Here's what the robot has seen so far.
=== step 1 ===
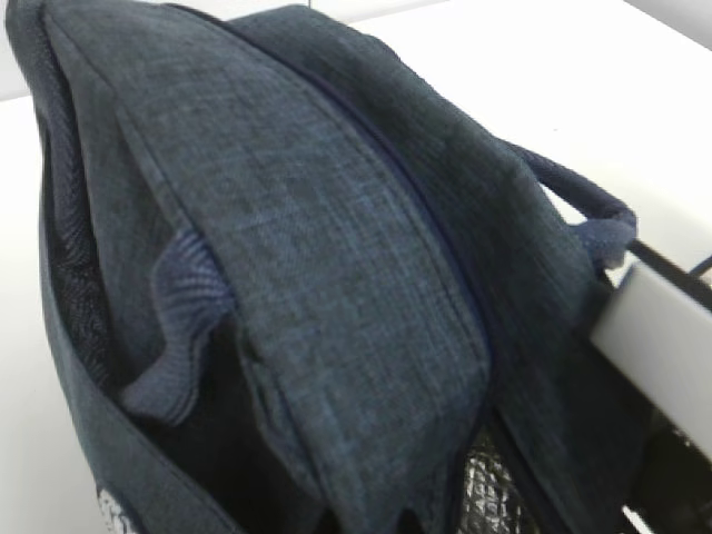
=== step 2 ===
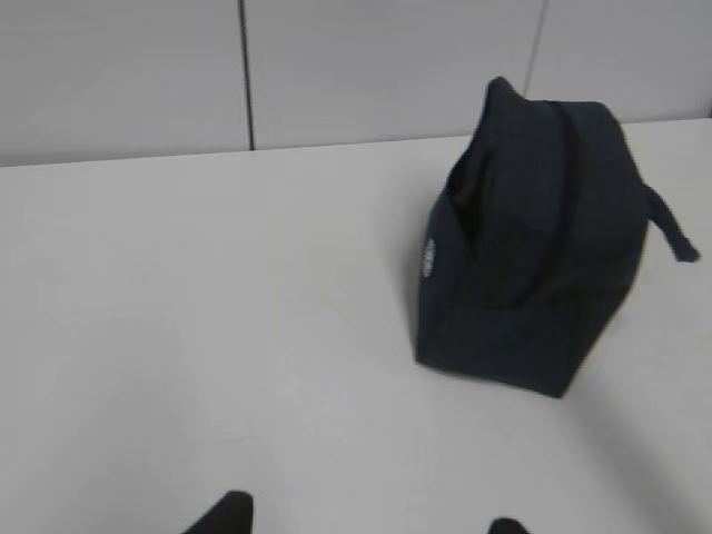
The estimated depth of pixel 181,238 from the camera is 55.7 cm.
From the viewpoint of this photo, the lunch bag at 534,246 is 36.3 cm away.
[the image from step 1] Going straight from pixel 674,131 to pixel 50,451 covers 53.3 cm.
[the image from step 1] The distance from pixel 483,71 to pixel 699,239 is 24.0 cm.
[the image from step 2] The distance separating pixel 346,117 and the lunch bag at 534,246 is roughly 41.1 cm.
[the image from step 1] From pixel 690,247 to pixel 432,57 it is 28.3 cm.
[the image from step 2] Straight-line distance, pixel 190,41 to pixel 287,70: 11.2 cm.
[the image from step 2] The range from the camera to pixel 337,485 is 36.9 cm.
